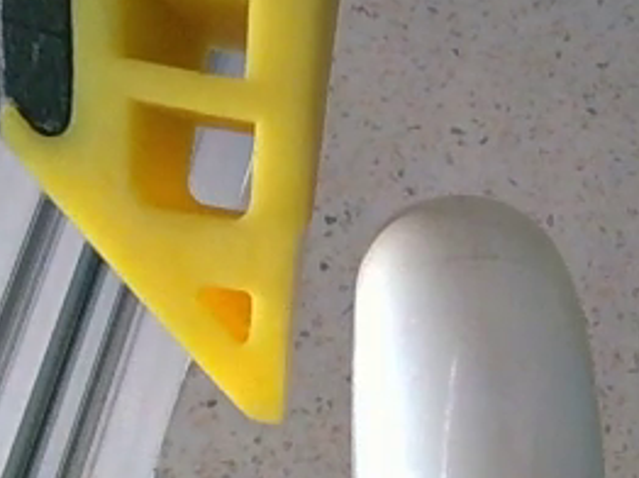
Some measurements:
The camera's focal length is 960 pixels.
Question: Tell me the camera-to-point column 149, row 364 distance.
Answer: 32.4 cm

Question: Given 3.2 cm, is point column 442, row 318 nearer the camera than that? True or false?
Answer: false

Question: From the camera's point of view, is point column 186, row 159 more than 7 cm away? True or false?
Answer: true

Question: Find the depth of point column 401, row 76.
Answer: 35.4 cm

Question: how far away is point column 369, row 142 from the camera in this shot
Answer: 34.7 cm

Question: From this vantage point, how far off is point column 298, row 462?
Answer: 31.8 cm

